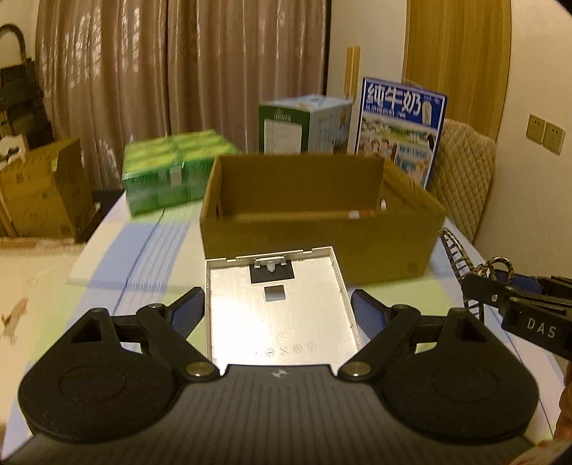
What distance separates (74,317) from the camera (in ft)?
0.964

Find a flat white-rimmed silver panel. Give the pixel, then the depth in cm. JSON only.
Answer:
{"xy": [279, 314], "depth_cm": 14.7}

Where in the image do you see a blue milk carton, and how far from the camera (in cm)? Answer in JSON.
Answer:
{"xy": [401, 129], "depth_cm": 60.4}

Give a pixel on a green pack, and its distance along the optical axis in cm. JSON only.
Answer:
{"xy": [168, 172], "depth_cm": 50.1}

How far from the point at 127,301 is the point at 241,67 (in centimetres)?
134.2

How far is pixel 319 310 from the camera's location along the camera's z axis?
14.7cm

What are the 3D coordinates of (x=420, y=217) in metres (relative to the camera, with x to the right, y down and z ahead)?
(0.188, -0.014, 0.320)

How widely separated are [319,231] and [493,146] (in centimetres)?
87.7

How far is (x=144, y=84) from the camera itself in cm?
123.0

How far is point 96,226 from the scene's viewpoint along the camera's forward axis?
113.3cm

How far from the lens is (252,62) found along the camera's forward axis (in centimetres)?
124.9

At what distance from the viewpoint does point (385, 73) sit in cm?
71.5

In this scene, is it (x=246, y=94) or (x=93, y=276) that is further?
(x=246, y=94)

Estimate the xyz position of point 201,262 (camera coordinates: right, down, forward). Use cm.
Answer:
(-12.6, 5.7, 42.0)

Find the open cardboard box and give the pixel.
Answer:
(319, 243)

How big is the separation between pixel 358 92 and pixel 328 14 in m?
0.636

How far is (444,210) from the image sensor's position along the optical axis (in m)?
0.331

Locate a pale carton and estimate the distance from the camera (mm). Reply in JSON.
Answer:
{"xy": [304, 126], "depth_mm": 508}

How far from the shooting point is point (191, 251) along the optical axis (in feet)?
1.448

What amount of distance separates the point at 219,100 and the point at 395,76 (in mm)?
1032

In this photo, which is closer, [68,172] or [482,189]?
[482,189]

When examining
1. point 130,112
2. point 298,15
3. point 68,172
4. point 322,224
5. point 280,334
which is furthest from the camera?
point 130,112
